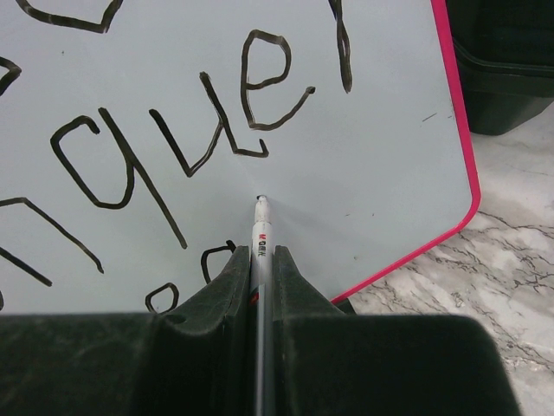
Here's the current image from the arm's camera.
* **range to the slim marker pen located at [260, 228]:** 15.9 cm
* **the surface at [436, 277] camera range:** 25.9 cm
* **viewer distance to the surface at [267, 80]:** 15.5 cm
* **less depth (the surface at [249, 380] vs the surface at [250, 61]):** the surface at [249, 380]
